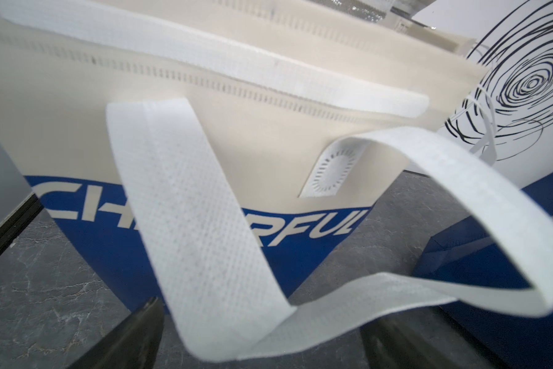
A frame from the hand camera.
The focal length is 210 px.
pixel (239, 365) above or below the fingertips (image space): below
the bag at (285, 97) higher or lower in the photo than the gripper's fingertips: higher
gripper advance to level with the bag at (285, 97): 0.021 meters
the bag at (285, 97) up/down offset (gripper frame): up 0.081 meters
